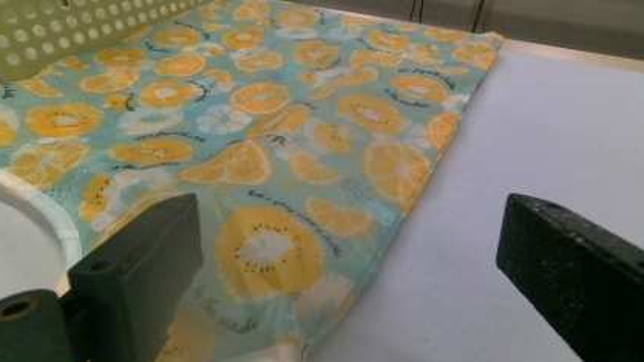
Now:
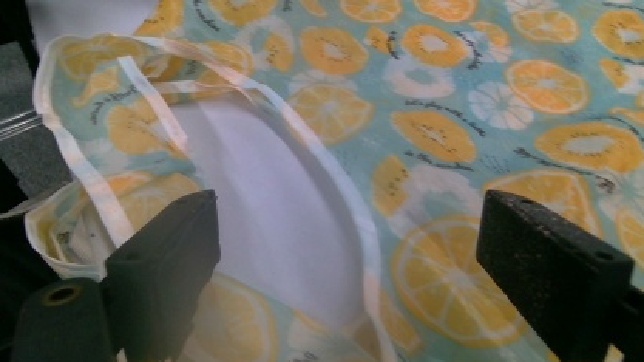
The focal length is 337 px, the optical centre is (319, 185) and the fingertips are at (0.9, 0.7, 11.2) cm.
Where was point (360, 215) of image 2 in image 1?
[65, 230]
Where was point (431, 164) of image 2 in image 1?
[135, 169]
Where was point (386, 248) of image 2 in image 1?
[87, 244]
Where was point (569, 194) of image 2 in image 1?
[242, 150]
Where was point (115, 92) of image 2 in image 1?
out of view
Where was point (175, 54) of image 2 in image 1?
out of view
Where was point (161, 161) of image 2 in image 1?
out of view
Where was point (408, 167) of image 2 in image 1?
[110, 177]
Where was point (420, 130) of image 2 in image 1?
[139, 152]
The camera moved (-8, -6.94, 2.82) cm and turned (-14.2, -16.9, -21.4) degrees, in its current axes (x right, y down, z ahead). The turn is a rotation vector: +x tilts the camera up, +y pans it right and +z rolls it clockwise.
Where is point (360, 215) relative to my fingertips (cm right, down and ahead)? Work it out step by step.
Same point in image 1: (65, 230)
Lens distortion: small
Corrected for the turn = (65, 230) rotated by (14.2, 16.9, 21.4) degrees = (205, 80)
Shift in x = 205 - 360 = -155 px
Pixels from centre = 205 - 319 = -114 px
Depth = (focal length × move right - pixels from centre × move ahead) / shift = (337 × (-8) - (-114) × 2.82) / (-155) = (-2696 - (-321.48)) / (-155) = -2374.52 / (-155) = 15.3 cm
Right of the camera = (x - centre x) × depth / focal length = (360 - 319) × 15.3 / 337 = 1.9 cm
Down from the camera = (y - centre y) × depth / focal length = (215 - 185) × 15.3 / 337 = 1.4 cm
Offset = (right, down, depth) - fingertips = (1.9, 1.4, 15.3) - (0.9, 0.7, 11.2) = (1.0, 0.7, 4.1) cm
Between the fingers? no
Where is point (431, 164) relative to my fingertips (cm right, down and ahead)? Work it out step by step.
Same point in image 1: (135, 169)
Lens distortion: small
Corrected for the turn = (135, 169) rotated by (14.2, 16.9, 21.4) degrees = (272, 43)
Shift in x = 272 - 431 = -159 px
Pixels from centre = 272 - 319 = -47 px
Depth = (focal length × move right - pixels from centre × move ahead) / shift = (337 × (-8) - (-47) × 2.82) / (-159) = (-2696 - (-132.54)) / (-159) = -2563.46 / (-159) = 16.1 cm
Right of the camera = (x - centre x) × depth / focal length = (431 - 319) × 16.1 / 337 = 5.4 cm
Down from the camera = (y - centre y) × depth / focal length = (164 - 185) × 16.1 / 337 = -1.0 cm
Offset = (right, down, depth) - fingertips = (5.4, -1.0, 16.1) - (0.9, 0.7, 11.2) = (4.5, -1.7, 4.9) cm
Between the fingers? no
